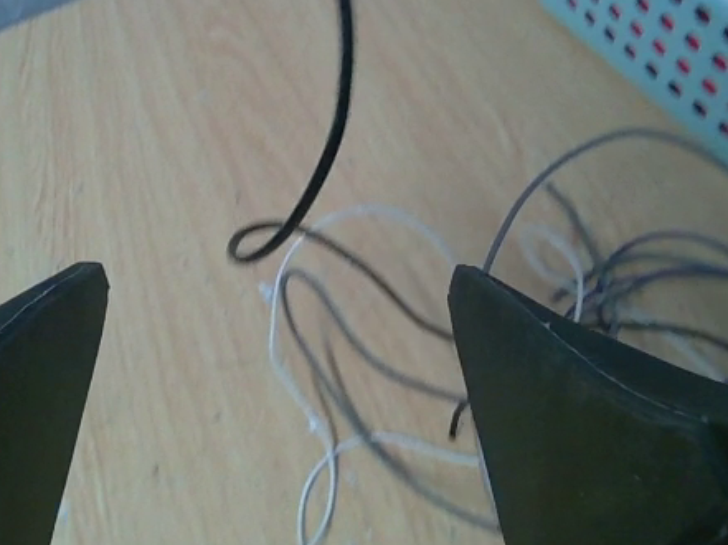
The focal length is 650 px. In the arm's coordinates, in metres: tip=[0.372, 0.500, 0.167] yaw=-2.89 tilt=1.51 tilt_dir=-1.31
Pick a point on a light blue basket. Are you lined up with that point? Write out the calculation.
Light blue basket: pixel (723, 73)
Spot straight below the gripper: (366, 454)
Gap right in the picture ~ 0.167 m
Gap up in the picture ~ 0.127 m
Picture right, in the arm's axes = (cos(yaw), sin(yaw)) = (cos(-2.89), sin(-2.89)) = (-0.969, -0.249)
Picture up, in the arm's axes = (-sin(yaw), cos(yaw)) = (0.249, -0.969)
Move = gap right * picture right + gap up * picture up = 0.167 * (-0.969, -0.249) + 0.127 * (0.249, -0.969) = (-0.130, -0.165) m
New position = tip + move = (0.372, 0.500) + (-0.130, -0.165) = (0.242, 0.335) m
Distance to move = sqrt((-0.130)**2 + (-0.165)**2) = 0.210 m
Lined up (within 0.02 m)? 0.210 >= 0.02, so no
